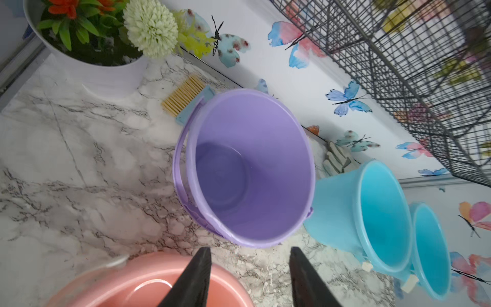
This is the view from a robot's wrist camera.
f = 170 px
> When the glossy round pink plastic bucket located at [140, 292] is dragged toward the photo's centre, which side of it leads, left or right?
right
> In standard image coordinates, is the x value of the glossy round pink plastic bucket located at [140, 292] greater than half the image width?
no
